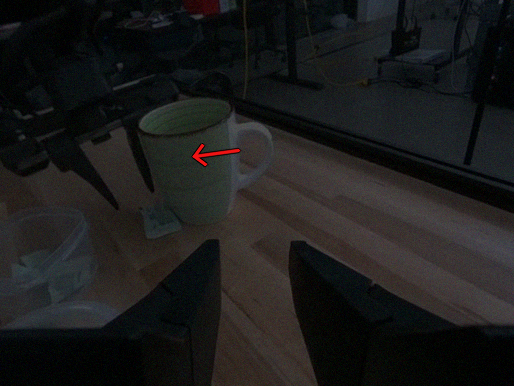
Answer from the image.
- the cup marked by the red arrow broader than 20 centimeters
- no
